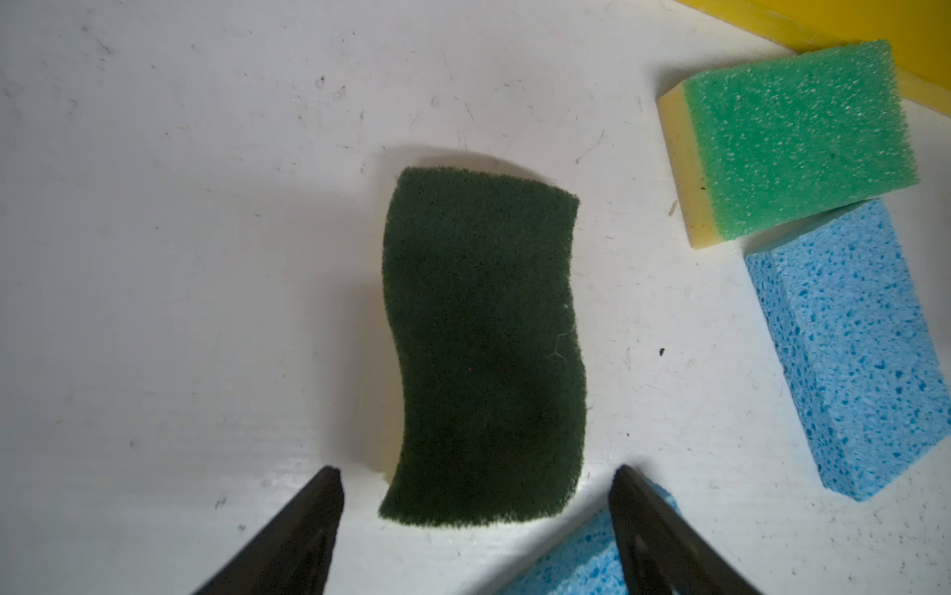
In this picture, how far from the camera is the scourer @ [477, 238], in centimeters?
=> That's 11.8 centimeters.
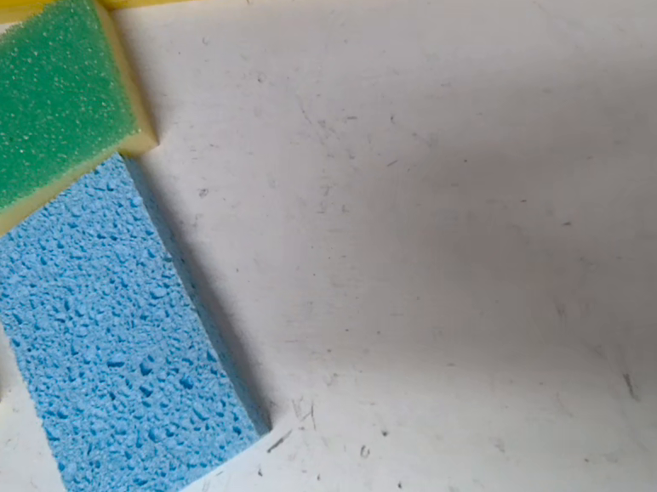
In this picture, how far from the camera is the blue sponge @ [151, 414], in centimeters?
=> That's 20.8 centimeters.
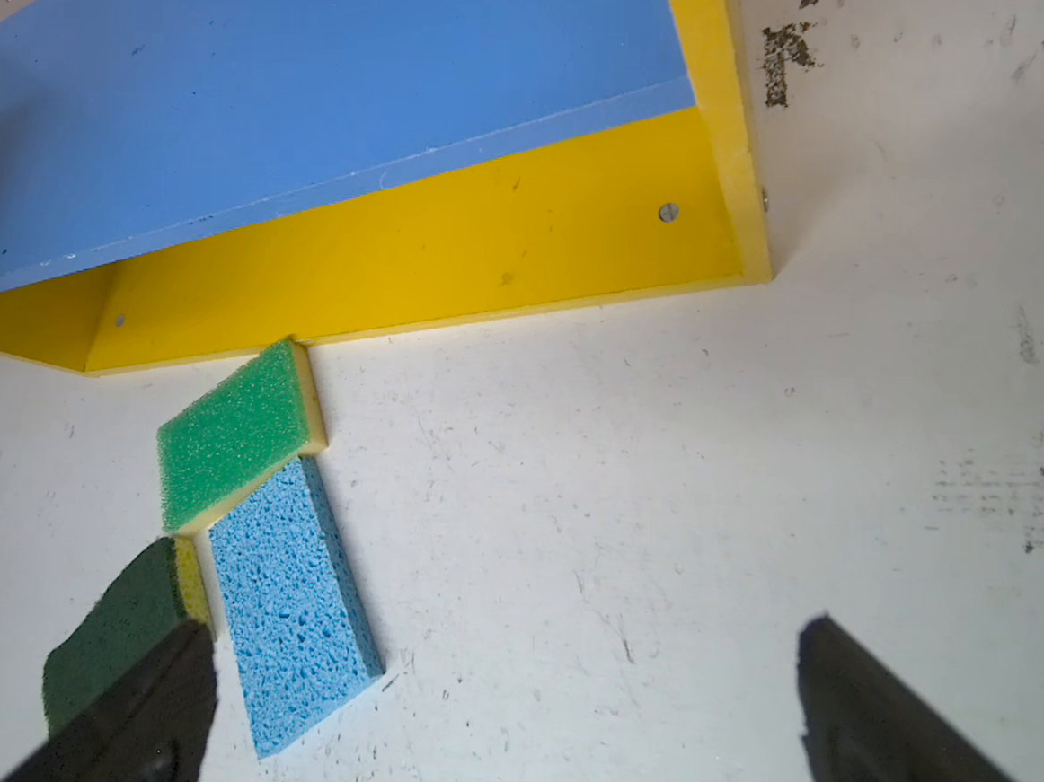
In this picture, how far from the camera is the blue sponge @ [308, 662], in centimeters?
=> That's 30.3 centimeters.
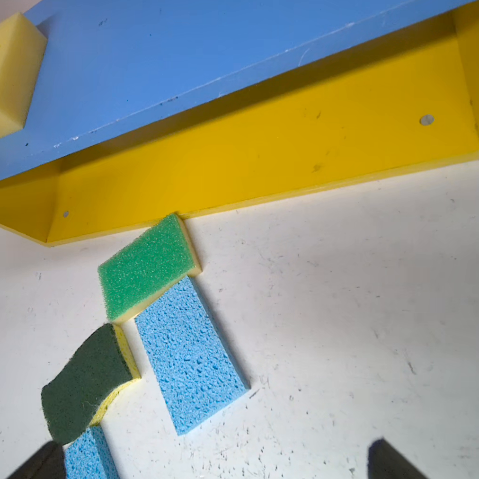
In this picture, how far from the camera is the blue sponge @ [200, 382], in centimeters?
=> That's 28.4 centimeters.
